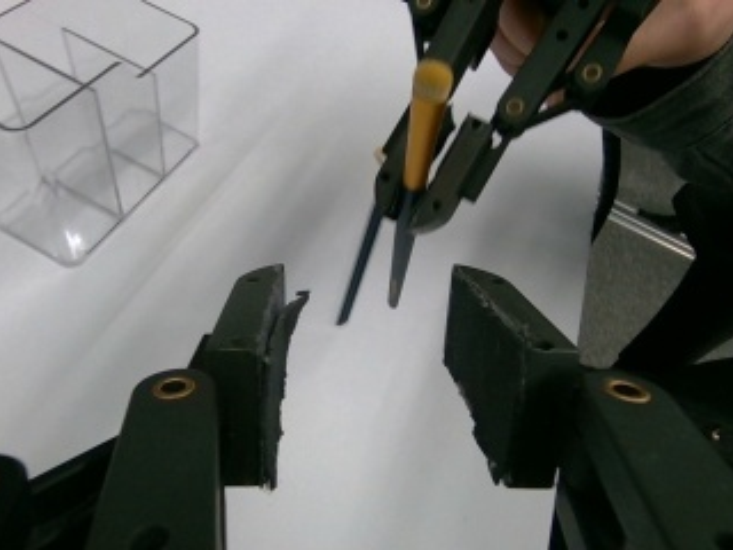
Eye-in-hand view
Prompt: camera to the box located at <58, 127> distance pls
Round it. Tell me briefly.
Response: From the lens, the box located at <58, 127> is about 8 in away.

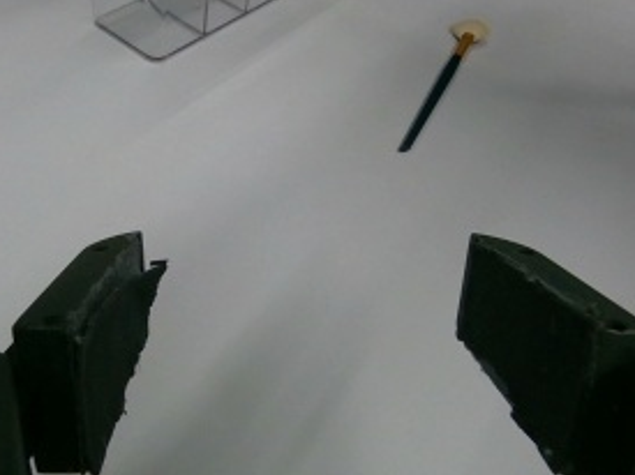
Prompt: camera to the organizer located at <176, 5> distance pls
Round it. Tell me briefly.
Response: From the lens, the organizer located at <176, 5> is about 11 in away.

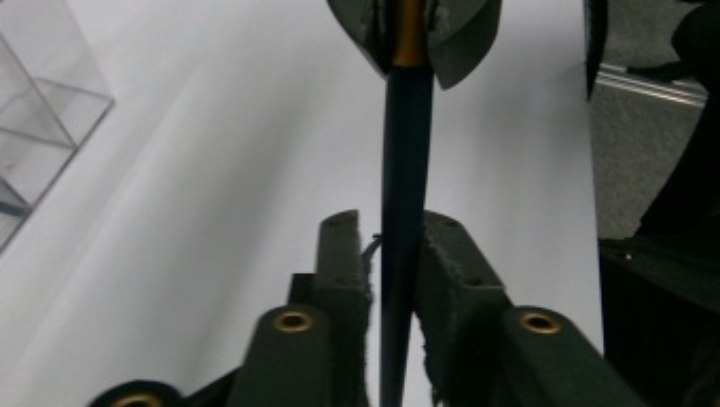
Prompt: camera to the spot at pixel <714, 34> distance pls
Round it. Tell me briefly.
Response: From the lens, the spot at pixel <714, 34> is about 13 in away.

